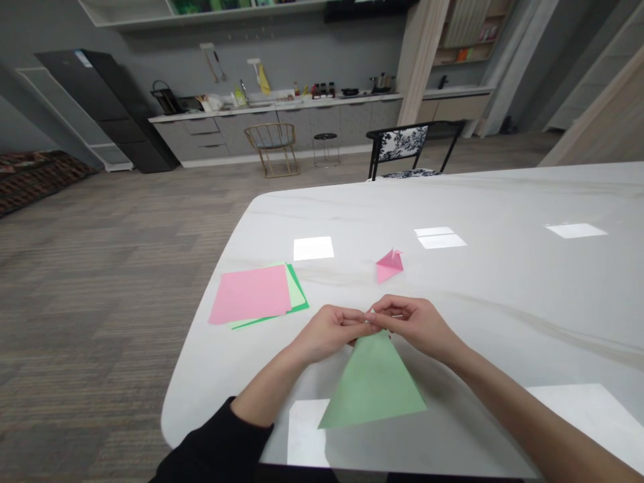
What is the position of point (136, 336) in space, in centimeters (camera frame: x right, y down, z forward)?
(-97.6, 66.5, 108.7)

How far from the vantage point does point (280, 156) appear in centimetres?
257.6

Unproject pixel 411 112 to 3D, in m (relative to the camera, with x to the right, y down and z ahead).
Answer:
(1.086, -2.090, 2.657)

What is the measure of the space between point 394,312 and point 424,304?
5.7cm

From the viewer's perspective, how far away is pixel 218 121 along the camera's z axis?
2812 mm

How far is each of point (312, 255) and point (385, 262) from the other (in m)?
0.17

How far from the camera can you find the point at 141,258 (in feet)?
5.25

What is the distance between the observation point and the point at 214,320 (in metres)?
0.39

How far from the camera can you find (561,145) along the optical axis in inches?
78.84

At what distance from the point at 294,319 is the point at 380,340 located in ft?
0.53

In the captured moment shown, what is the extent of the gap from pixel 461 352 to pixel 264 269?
1.281 ft

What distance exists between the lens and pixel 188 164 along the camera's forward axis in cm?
330.4

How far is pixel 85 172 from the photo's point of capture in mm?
3318

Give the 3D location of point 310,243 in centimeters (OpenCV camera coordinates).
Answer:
(-2.9, 0.7, 55.1)

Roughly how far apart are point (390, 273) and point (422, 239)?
112.21 inches

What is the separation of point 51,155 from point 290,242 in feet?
17.01

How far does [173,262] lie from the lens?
1549mm

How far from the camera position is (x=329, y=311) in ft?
0.97
